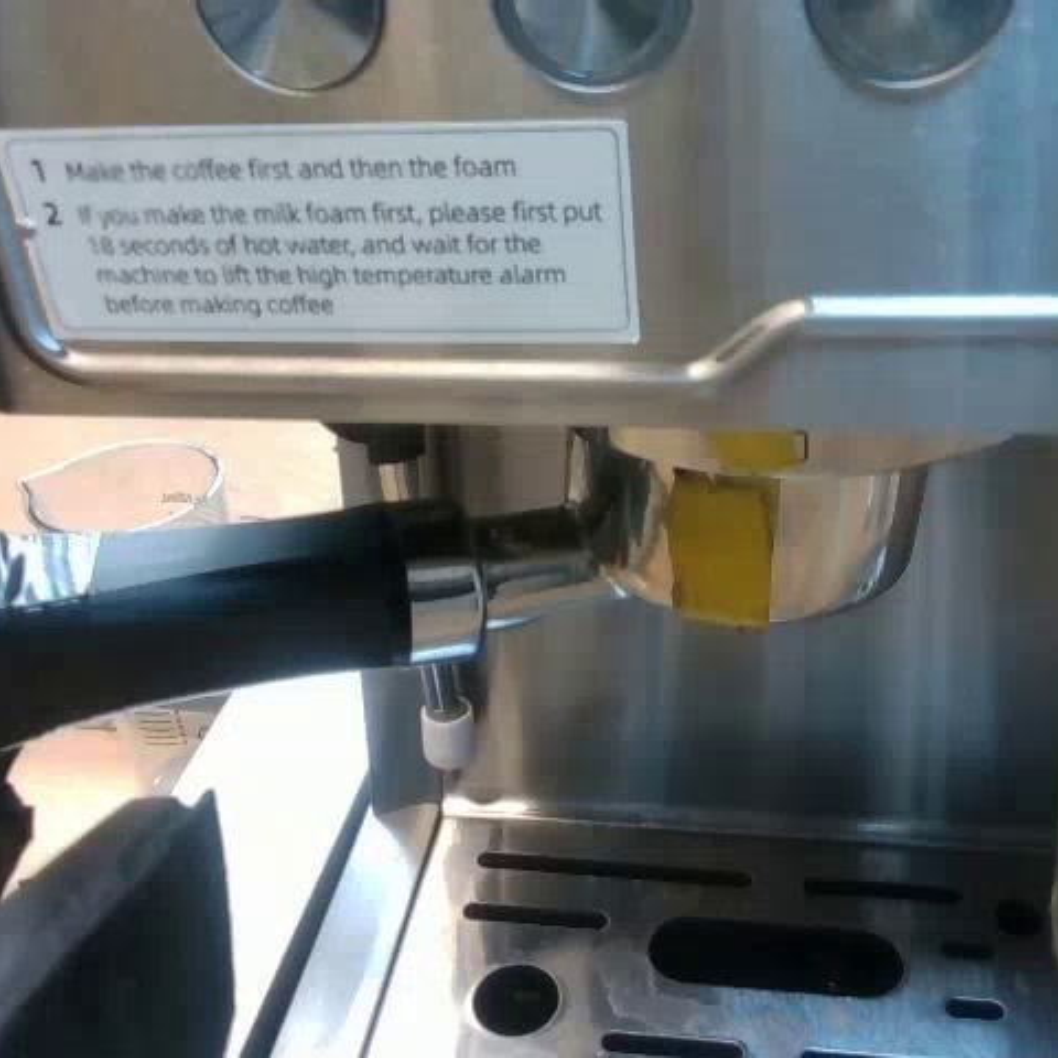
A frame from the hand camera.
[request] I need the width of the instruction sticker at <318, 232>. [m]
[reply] 0.025 m
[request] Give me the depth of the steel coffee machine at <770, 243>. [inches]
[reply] 5.7 in
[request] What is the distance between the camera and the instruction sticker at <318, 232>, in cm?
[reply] 15.0 cm
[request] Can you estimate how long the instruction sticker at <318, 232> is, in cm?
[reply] 6.9 cm
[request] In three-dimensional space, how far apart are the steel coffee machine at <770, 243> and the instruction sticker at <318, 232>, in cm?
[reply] 5.0 cm
